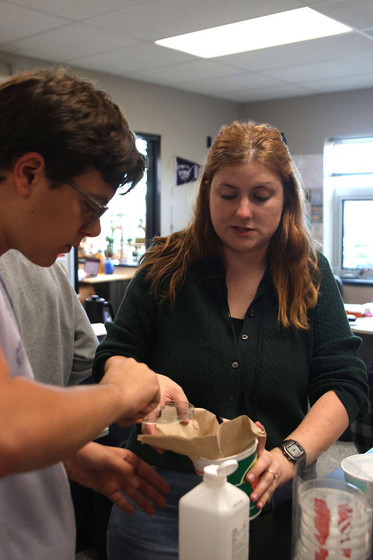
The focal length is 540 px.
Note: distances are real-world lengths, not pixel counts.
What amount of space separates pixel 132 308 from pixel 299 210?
21.4 inches

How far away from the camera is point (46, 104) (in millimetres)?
795

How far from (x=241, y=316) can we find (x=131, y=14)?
2780 mm

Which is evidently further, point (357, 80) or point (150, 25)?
point (357, 80)

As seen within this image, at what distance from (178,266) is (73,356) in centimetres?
74

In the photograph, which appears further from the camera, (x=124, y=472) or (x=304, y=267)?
(x=304, y=267)

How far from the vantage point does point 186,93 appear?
19.7 feet

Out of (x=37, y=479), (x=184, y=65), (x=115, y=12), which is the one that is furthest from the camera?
(x=184, y=65)

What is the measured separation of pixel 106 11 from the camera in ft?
11.2

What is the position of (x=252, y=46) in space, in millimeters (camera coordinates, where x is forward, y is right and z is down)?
(4285, 520, -1846)

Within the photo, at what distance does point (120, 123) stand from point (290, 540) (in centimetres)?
75

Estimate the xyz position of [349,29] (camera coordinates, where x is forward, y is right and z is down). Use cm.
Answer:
(388, 116, -179)

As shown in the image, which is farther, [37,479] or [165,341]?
[165,341]

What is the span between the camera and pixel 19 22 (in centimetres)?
367

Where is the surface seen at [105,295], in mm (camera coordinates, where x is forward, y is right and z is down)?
(5941, -888, 170)

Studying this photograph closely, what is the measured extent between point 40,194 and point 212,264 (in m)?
0.76

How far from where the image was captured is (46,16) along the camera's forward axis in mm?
3547

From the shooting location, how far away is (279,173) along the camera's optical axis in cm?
143

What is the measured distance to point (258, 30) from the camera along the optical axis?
12.9 feet

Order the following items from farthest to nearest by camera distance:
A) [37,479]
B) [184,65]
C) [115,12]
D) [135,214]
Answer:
[135,214] > [184,65] > [115,12] > [37,479]

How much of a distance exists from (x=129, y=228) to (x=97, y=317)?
2.80m

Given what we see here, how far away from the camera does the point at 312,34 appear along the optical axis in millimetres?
4016

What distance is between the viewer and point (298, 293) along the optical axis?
142 cm
